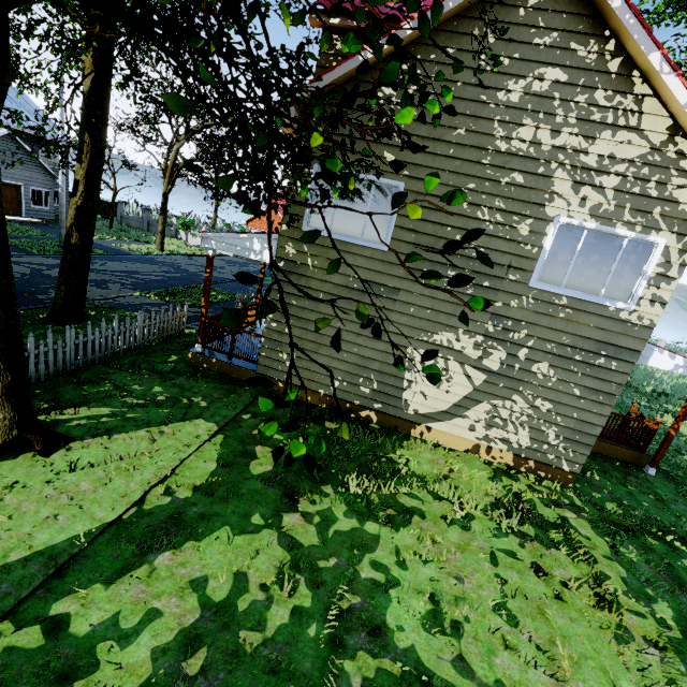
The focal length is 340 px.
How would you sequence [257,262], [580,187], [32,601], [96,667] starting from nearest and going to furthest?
[96,667]
[32,601]
[580,187]
[257,262]

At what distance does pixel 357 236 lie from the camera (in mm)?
7625

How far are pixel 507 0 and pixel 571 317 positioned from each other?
19.3ft

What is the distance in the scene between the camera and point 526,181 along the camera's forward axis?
21.8 feet

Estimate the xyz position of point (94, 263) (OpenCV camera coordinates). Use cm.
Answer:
(-1338, -431, 1850)

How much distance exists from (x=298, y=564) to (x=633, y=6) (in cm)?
990

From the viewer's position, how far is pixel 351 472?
6.34 meters

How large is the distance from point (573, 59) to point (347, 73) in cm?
403

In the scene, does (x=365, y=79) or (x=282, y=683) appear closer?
(x=282, y=683)

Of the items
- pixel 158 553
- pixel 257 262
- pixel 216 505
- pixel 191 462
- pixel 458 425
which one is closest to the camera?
pixel 158 553

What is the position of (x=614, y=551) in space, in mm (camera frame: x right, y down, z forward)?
(4904, 3758, 6215)

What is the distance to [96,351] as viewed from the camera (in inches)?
327

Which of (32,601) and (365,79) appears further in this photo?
(365,79)

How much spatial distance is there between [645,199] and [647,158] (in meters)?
0.69

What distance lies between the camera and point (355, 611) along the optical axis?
415cm

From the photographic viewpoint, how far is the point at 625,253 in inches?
261

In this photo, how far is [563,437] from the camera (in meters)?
7.70

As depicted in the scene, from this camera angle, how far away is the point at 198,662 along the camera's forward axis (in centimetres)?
334

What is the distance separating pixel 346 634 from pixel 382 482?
2819 millimetres

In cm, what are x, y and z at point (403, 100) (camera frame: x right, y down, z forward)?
(36, -147, 207)

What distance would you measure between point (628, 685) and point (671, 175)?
306 inches

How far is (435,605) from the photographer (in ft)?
14.6

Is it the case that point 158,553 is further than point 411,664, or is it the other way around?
point 158,553
